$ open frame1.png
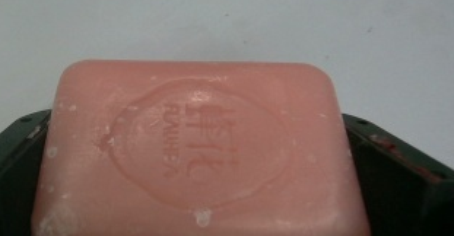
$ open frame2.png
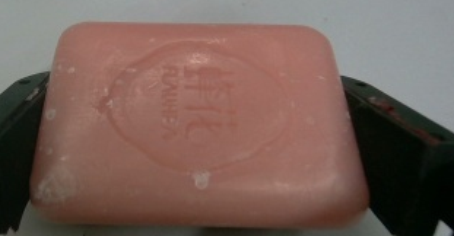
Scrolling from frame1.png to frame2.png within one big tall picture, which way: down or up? down
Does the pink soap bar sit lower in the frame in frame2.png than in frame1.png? no
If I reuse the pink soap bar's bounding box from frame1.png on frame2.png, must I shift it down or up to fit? up
